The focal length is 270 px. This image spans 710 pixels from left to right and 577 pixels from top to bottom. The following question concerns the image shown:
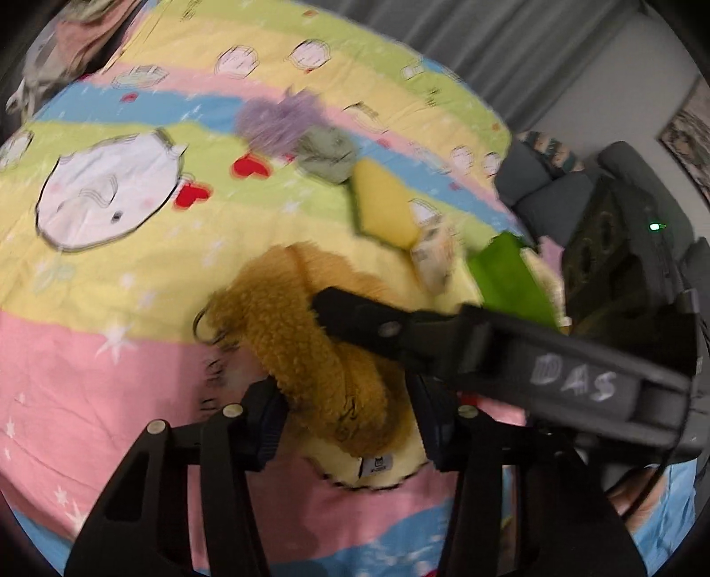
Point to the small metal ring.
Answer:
(206,328)

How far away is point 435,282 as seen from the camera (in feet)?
0.814

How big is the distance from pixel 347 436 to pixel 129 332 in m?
0.132

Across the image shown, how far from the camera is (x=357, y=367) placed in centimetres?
10.2

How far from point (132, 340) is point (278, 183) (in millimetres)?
192

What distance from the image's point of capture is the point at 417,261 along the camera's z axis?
0.245m

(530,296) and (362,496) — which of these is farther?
(530,296)

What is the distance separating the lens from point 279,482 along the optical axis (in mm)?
110

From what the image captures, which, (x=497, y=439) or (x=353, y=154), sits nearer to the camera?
(x=497, y=439)

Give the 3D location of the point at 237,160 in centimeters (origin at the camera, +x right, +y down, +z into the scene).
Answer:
(-11.9, -13.2, 23.4)

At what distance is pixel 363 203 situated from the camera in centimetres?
24.3

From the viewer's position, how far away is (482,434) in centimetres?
6.4

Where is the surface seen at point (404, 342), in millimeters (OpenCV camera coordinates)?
(14, 15, 78)

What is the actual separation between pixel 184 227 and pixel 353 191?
7.43 inches

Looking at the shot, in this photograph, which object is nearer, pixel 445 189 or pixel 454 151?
pixel 445 189

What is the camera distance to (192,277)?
0.154 m

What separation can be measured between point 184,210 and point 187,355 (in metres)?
0.117

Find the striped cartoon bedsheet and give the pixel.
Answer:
(111,275)

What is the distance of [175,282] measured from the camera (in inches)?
5.78
